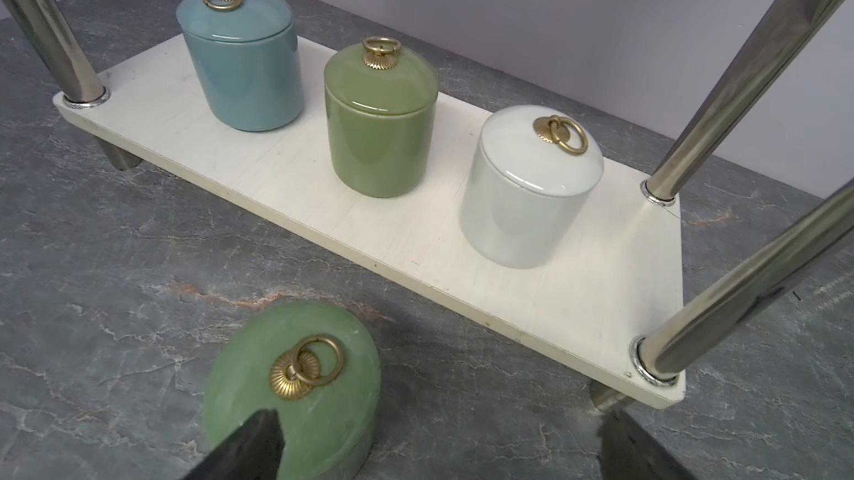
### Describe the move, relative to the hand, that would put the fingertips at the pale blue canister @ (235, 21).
left by 0.135 meters, up by 0.090 meters, forward by 0.212 meters

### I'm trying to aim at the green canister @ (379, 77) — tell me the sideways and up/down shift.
left by 0.037 meters, up by 0.061 meters

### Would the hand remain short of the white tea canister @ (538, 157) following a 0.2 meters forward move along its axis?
no

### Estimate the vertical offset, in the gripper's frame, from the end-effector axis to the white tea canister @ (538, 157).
up by 0.026 meters

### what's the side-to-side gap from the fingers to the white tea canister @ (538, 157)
right by 0.055 meters

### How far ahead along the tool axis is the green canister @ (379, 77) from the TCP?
roughly 0.181 meters

